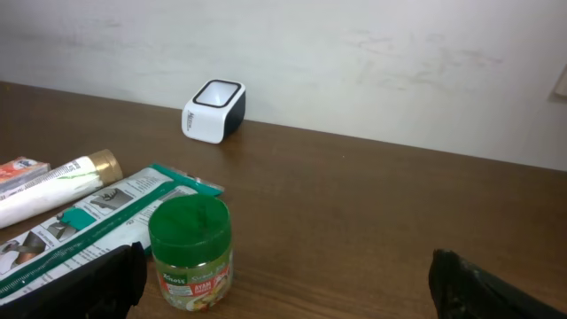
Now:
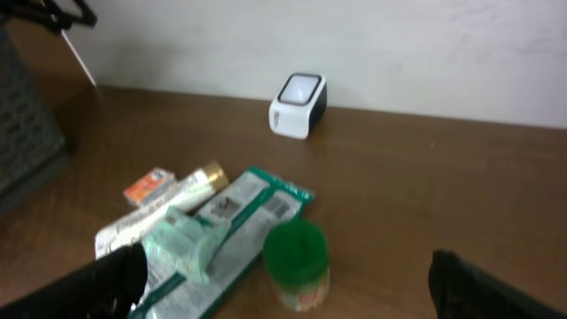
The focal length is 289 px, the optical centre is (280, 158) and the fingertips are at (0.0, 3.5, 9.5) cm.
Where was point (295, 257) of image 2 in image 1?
[189, 228]
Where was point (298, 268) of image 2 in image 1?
[191, 239]
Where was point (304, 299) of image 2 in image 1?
[197, 290]
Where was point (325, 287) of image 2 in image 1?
[226, 278]
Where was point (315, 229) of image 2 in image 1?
[218, 202]
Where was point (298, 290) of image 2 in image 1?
[190, 274]
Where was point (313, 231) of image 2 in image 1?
[215, 203]
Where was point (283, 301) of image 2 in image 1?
[171, 297]
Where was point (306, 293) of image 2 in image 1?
[201, 280]
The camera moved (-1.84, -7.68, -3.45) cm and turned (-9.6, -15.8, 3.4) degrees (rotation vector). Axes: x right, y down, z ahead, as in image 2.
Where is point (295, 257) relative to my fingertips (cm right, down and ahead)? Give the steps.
Same point in image 1: (189, 228)
Lens distortion: small
Without the rotation = (189, 228) rotated by (9.6, 15.8, -3.4) degrees = (275, 179)
Shift in y = 179 - 257 = -78 px
Pixels from centre = 179 - 158 = 21 px
Depth = (focal length · move down - pixels from centre · move ahead) / shift = (289 · (-7.68) - 21 · (-3.45)) / (-78) = (-2219.52 - (-72.45)) / (-78) = -2147.07 / (-78) = 27.5 cm
Right of the camera = (x - centre x) · depth / focal length = (295 - 280) · 27.5 / 289 = 1.4 cm
Down from the camera = (y - centre y) · depth / focal length = (257 - 158) · 27.5 / 289 = 9.4 cm
From the fingertips = (right, down, depth) - fingertips = (1.4, 9.4, 27.5) - (0.0, 3.5, 9.5) = (1.4, 5.9, 18.0) cm
Is that point where the fingertips would close? no
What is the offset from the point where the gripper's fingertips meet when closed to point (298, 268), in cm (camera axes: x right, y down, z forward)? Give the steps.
Same point in image 1: (191, 239)
Lens distortion: small
Without the rotation = (191, 239) rotated by (9.6, 15.8, -3.4) degrees = (278, 189)
Shift in y = 189 - 268 = -79 px
Pixels from centre = 189 - 158 = 31 px
Depth = (focal length · move down - pixels from centre · move ahead) / shift = (289 · (-7.68) - 31 · (-3.45)) / (-79) = (-2219.52 - (-106.95)) / (-79) = -2112.57 / (-79) = 26.7 cm
Right of the camera ≈ 1.6 cm
Down from the camera ≈ 10.3 cm
From the fingertips = (right, down, depth) - fingertips = (1.6, 10.3, 26.7) - (0.0, 3.5, 9.5) = (1.6, 6.8, 17.2) cm
Is that point where the fingertips would close? no
